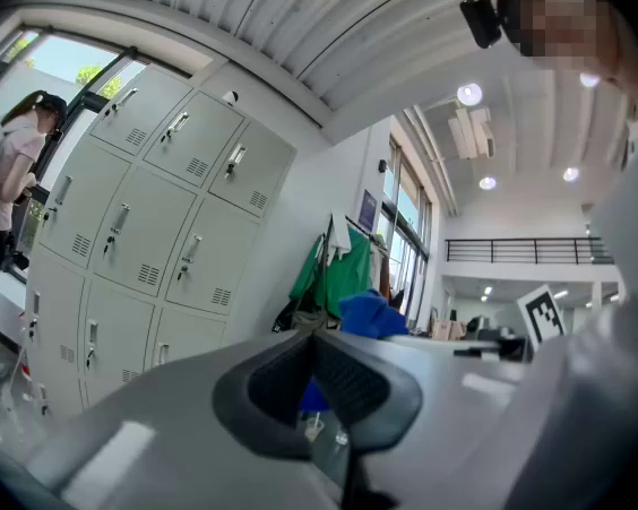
Prompt: Depth estimate for the surface at (x=233, y=288), please. Reply in plain English.
Response: Maybe 0.66 m.

Prompt: Would you say the cloth at (x=370, y=312) lies more than 0.05 m from where the camera is? Return a boolean.
Response: True

Prompt: How distant is the cloth at (x=370, y=312) from the surface at (x=397, y=150)? Reply in plain English.
Response: Best guess: 4.60 m.

Prompt: Give me the depth of the surface at (x=337, y=261). Reply in plain English.
Response: The depth is 1.33 m.

Prompt: Roughly how far is the surface at (x=233, y=288) from the surface at (x=322, y=109) in the actual scene? Reply in plain English.
Response: It's about 1.82 m.

Prompt: Quick one: depth of the surface at (x=397, y=150)? Reply in plain English.
Response: I'd say 3.50 m.

Prompt: does the camera sit more than 0.8 m from the surface at (x=322, y=109)
Return a boolean.
Response: True

